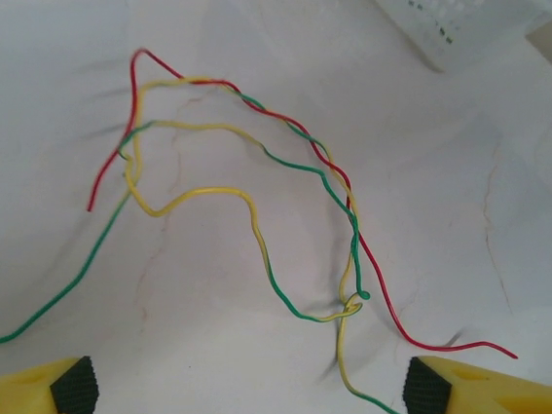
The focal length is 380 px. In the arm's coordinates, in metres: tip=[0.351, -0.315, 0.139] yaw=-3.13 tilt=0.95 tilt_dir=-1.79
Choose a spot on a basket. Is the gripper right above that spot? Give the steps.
Basket: pixel (454, 33)
Where the gripper would land: (179, 402)
Gap right in the picture ≈ 0.218 m
Gap up in the picture ≈ 0.298 m
Picture right, in the arm's axes = (cos(yaw), sin(yaw)) = (cos(-3.13), sin(-3.13)) = (-1.000, -0.012)
Picture up, in the arm's axes = (-sin(yaw), cos(yaw)) = (0.012, -1.000)
Move = gap right × picture right + gap up × picture up = 0.218 × (-1.000, -0.012) + 0.298 × (0.012, -1.000) = (-0.214, -0.301) m
Goal = tip + move = (0.351, -0.315) + (-0.214, -0.301) = (0.137, -0.616) m
Length of the move = √((-0.214)² + (-0.301)²) = 0.369 m
Lined up (within 0.02 m)? 0.369 ≥ 0.02, so no
